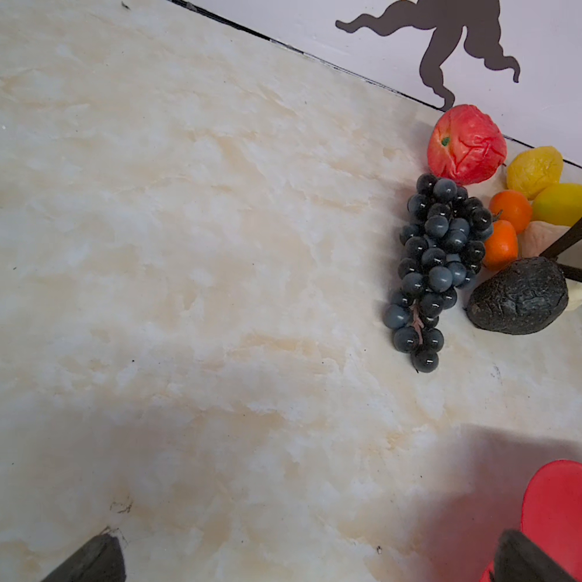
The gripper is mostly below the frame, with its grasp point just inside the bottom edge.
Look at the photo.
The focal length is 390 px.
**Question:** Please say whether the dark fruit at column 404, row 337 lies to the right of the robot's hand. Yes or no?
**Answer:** yes

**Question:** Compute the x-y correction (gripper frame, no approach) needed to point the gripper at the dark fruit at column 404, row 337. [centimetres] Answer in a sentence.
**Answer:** The sideways and vertical offset from the gripper's axis to the dark fruit at column 404, row 337 is 7.5 cm right and 4.2 cm down.

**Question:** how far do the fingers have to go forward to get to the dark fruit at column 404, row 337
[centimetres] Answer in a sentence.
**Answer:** The dark fruit at column 404, row 337 lies ahead of the gripper tips, along the gripper axis, by 19.3 cm.

